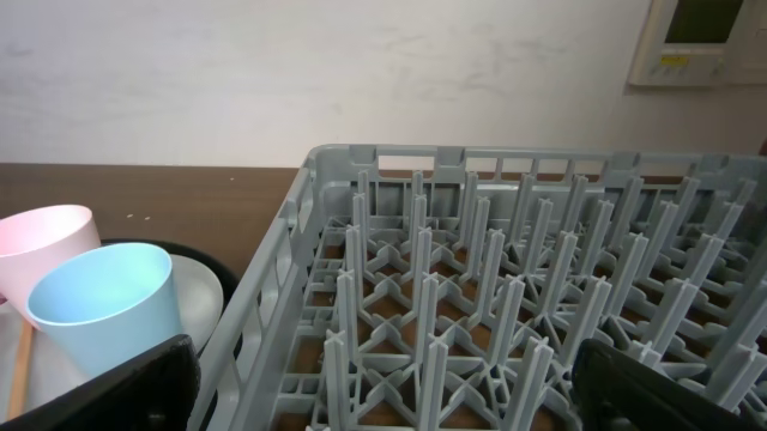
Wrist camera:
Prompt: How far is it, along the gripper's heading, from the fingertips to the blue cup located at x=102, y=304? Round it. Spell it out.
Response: Fifteen centimetres.

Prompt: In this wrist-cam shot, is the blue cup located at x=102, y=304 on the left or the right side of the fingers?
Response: Left.

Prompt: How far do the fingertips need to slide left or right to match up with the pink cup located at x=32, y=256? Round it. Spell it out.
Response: Left by twenty-four centimetres.

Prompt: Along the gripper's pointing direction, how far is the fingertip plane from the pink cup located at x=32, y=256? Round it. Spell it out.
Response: Sixteen centimetres.

